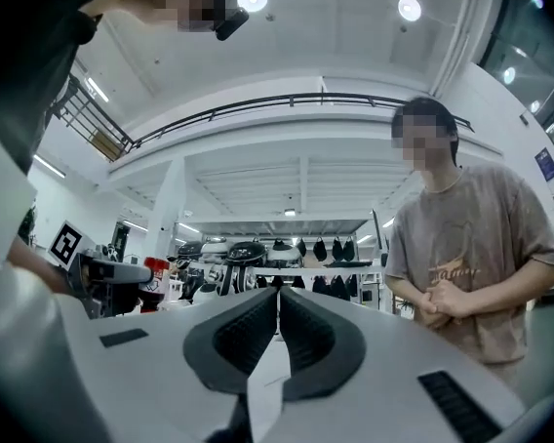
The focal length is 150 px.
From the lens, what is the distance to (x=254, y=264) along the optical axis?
3.672 ft

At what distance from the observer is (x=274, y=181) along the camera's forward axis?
2.466 metres

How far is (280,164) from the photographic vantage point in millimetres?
2069

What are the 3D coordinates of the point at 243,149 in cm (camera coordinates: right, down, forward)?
(-36.9, -78.0, 149.9)

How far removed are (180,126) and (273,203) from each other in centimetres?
243.3

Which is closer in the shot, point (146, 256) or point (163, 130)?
point (146, 256)

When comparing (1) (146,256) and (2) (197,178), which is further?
(2) (197,178)

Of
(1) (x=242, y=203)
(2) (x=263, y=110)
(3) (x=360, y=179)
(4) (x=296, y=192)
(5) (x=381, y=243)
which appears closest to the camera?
(5) (x=381, y=243)

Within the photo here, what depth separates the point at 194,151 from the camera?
1535 mm

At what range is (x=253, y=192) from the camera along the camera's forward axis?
285.3 centimetres

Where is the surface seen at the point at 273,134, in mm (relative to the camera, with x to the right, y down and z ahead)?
(-39, -907, 1404)

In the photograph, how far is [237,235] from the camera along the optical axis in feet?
5.990

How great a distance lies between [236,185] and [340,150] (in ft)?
6.130

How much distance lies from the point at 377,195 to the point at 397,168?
2.897ft

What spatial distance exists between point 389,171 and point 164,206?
3112 millimetres

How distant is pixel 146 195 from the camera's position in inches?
115.33

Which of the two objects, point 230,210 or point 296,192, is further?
point 230,210

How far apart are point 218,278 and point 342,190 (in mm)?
2518

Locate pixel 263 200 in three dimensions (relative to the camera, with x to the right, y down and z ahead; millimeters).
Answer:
(-281, -446, 3118)

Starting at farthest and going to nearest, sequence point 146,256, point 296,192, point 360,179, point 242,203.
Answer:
point 242,203 > point 296,192 > point 360,179 > point 146,256

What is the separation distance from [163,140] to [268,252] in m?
2.114

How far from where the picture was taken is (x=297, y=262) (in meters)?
1.244

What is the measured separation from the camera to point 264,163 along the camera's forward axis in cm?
206.7
